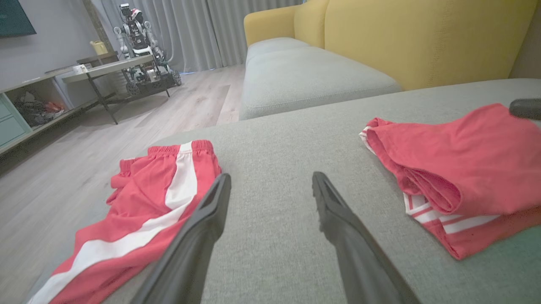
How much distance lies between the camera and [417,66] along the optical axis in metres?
0.642

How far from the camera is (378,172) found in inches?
10.47

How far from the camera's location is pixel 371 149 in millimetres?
300

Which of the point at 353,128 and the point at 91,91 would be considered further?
the point at 91,91

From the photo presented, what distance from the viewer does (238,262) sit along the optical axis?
207 millimetres

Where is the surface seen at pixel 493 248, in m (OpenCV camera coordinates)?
(0.208, 0.095, 0.177)

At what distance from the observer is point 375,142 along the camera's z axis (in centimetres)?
27.7

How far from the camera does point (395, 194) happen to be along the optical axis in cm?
23.6

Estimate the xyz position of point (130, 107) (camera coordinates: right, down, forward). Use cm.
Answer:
(-154.8, -42.4, 227.7)

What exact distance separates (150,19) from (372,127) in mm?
4067

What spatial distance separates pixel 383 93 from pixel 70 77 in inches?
91.41

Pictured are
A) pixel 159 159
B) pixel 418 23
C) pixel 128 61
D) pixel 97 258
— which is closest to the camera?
pixel 97 258

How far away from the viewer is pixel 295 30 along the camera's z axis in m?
2.429

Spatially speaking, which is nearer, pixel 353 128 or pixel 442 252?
pixel 442 252

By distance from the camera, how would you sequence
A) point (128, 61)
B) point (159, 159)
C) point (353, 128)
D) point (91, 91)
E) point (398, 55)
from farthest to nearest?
point (91, 91) → point (128, 61) → point (398, 55) → point (353, 128) → point (159, 159)

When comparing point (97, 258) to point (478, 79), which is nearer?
point (97, 258)

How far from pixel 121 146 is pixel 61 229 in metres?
0.725

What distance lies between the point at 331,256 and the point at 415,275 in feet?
0.236

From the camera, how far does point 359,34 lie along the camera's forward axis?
969 millimetres

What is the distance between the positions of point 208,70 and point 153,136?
7.994 feet

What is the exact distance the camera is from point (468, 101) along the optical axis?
0.376 m

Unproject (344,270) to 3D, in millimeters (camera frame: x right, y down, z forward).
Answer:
(26, 44, 71)

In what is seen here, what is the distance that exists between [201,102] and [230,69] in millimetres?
1442
